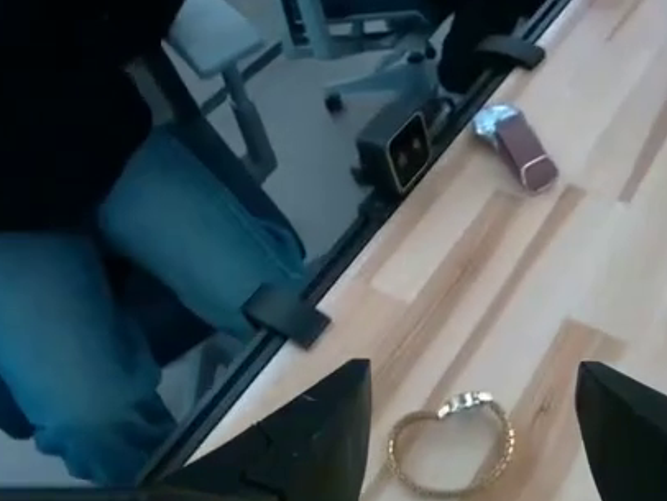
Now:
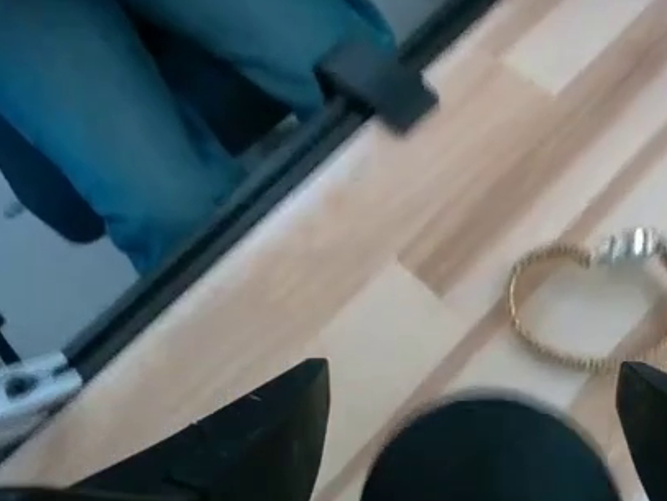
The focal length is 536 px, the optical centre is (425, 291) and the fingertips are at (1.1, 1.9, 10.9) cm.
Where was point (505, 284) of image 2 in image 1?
[386, 447]
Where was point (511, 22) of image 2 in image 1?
[374, 259]
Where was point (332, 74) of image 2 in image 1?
[256, 316]
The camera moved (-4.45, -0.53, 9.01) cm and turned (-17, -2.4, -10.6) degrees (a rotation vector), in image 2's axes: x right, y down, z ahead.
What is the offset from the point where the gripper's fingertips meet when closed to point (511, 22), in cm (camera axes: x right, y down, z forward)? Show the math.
In image 1: (374, 259)
Lens distortion: small
Without the rotation = (374, 259) rotated by (17, 2.4, 10.6) degrees = (417, 85)
Disparity in x = 417 - 511 = -94 px
Pixels from centre = 417 - 425 = -8 px
Depth = (focal length * move right - pixels from centre * move ahead) / disparity = (536 * (-4.45) - (-8) * 9.01) / (-94) = (-2385.2 - (-72.08)) / (-94) = -2313.12 / (-94) = 24.6 cm
Right of the camera = (x - centre x) * depth / focal length = (511 - 425) * 24.6 / 536 = 3.9 cm
Down from the camera = (y - centre y) * depth / focal length = (22 - 291) * 24.6 / 536 = -12.3 cm
Offset = (right, down, depth) - fingertips = (3.9, -12.3, 24.6) - (1.1, 1.9, 10.9) = (2.8, -14.2, 13.7) cm
Would the fingertips close on that exact spot? no
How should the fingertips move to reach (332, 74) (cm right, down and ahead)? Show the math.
In image 1: (256, 316)
Lens distortion: small
Without the rotation = (256, 316) rotated by (17, 2.4, 10.6) degrees = (288, 125)
Disparity in y = 125 - 74 = 51 px
Pixels from centre = 125 - 291 = -166 px
Depth = (focal length * move down - pixels from centre * move ahead) / disparity = (536 * (-0.53) - (-166) * 9.01) / 51 = (-284.08 - (-1495.66)) / 51 = 1211.58 / 51 = 23.8 cm
Right of the camera = (x - centre x) * depth / focal length = (332 - 425) * 23.8 / 536 = -4.1 cm
Down from the camera = (y - centre y) * depth / focal length = (74 - 291) * 23.8 / 536 = -9.6 cm
Offset = (right, down, depth) - fingertips = (-4.1, -9.6, 23.8) - (1.1, 1.9, 10.9) = (-5.2, -11.5, 12.9) cm
Would the fingertips close on that exact spot? no
